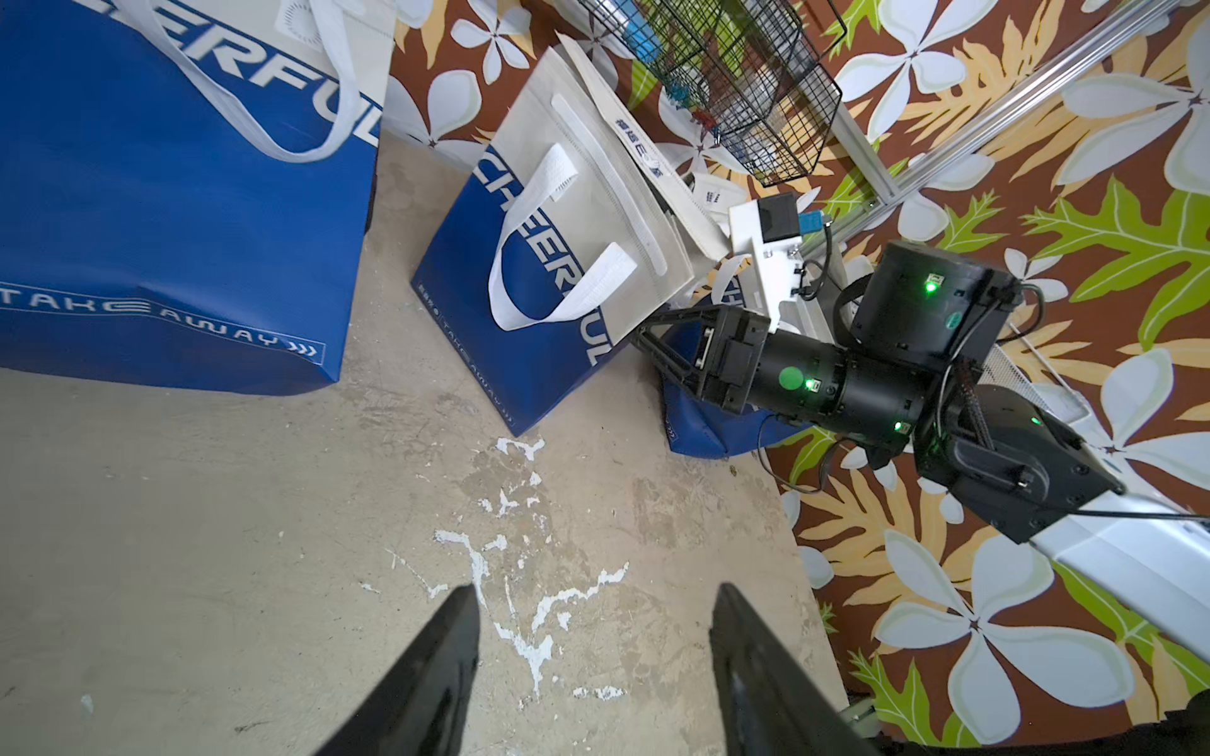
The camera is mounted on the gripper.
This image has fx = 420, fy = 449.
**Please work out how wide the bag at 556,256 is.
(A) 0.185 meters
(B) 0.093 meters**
A

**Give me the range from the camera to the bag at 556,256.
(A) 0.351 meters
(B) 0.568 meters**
A

